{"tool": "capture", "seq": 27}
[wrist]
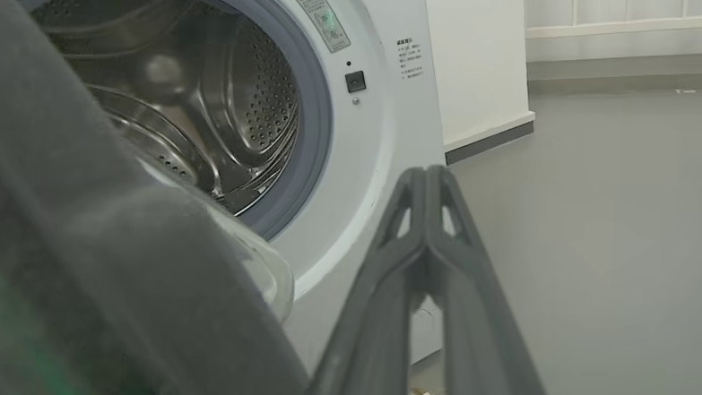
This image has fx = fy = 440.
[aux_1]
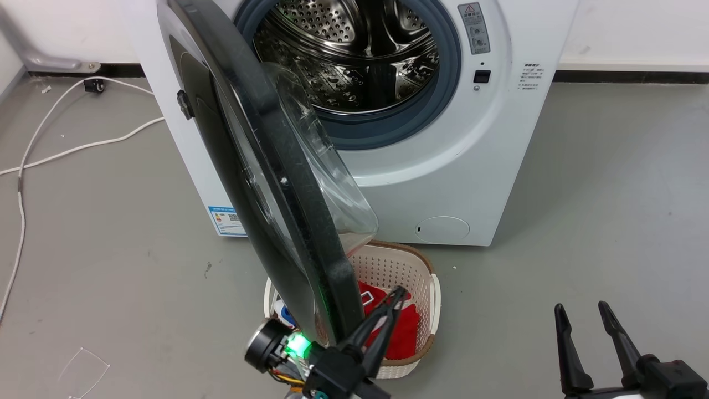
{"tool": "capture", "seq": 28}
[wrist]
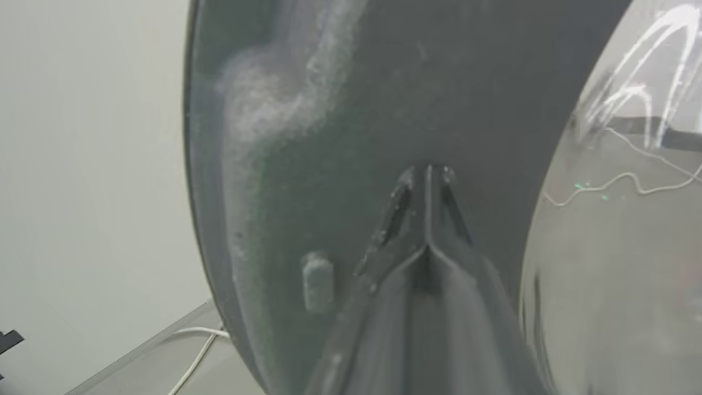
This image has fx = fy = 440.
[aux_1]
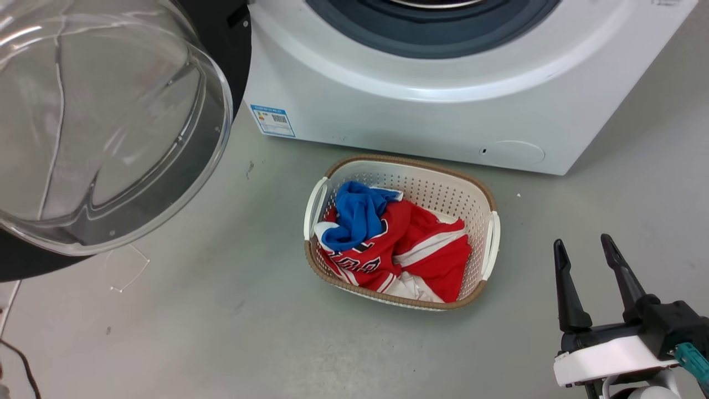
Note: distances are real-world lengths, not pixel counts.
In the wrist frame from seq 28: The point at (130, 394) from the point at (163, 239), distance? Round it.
Best guess: 29 cm.
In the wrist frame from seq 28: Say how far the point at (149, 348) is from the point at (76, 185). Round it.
Straight line: 34 cm.
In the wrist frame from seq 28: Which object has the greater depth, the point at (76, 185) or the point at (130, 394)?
The point at (130, 394) sits farther back.
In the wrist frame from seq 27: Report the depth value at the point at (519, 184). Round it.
About 113 cm from the camera.
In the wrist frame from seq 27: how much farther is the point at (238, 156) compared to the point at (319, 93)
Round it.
Roughly 40 cm farther from the camera.
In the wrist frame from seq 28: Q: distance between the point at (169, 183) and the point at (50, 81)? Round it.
Roughly 21 cm in a straight line.
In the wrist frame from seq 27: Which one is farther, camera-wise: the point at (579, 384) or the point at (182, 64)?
The point at (182, 64) is farther.
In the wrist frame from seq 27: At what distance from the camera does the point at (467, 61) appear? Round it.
Its depth is about 120 cm.
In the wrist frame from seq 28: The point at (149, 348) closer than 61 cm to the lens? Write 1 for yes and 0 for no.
0
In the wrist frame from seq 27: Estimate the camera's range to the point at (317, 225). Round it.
Estimated at 57 cm.
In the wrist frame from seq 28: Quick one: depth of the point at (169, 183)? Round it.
Roughly 72 cm from the viewpoint.
